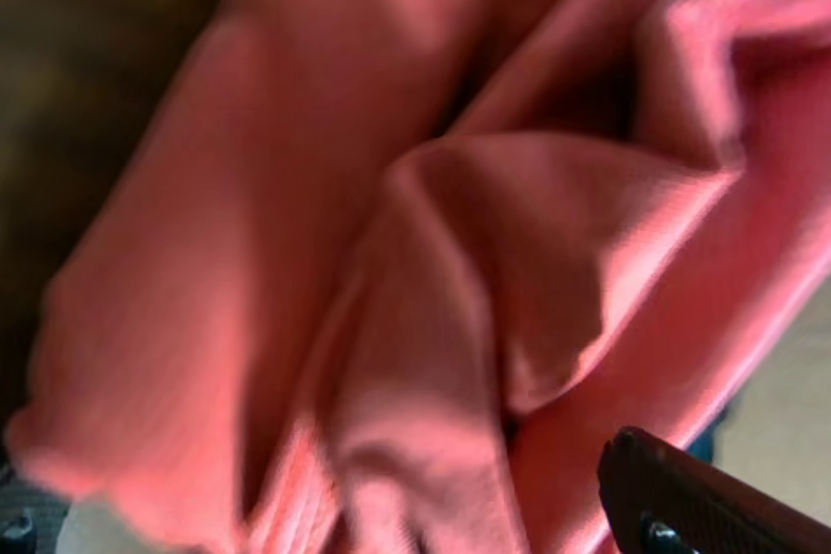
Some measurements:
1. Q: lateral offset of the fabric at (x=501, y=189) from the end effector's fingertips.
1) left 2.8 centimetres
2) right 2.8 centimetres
2
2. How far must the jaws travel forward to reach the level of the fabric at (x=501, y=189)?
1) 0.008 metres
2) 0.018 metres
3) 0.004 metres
2
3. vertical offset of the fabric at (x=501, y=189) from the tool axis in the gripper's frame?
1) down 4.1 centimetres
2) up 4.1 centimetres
2
